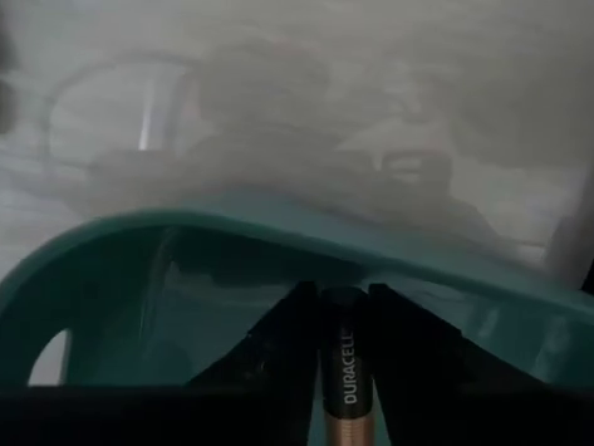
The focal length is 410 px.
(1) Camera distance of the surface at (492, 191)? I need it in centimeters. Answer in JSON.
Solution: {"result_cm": 11.7}
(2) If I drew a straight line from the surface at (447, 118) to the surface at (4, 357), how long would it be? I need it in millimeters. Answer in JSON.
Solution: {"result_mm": 110}
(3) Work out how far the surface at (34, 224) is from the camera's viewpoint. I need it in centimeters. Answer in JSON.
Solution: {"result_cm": 11.6}
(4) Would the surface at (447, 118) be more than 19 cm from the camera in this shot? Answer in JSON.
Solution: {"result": false}
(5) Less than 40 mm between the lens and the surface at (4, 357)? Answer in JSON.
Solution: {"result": false}
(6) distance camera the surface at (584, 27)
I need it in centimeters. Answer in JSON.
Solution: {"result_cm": 10.4}
